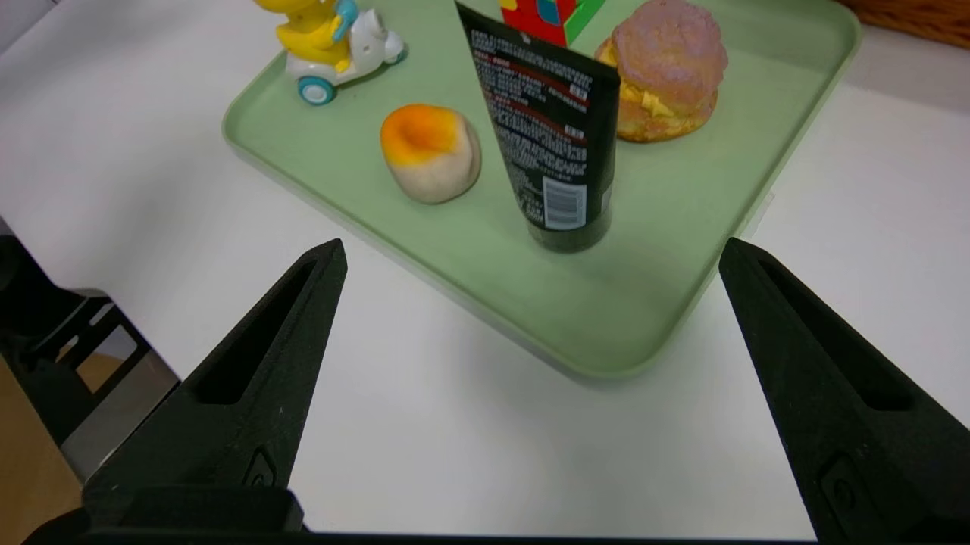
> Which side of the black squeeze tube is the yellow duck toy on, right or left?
Left.
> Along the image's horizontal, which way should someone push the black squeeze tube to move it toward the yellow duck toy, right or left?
Left.
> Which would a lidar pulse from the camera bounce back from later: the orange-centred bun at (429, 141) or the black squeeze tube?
The orange-centred bun.
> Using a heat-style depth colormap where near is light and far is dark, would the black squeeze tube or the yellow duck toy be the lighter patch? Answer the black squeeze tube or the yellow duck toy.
The black squeeze tube.
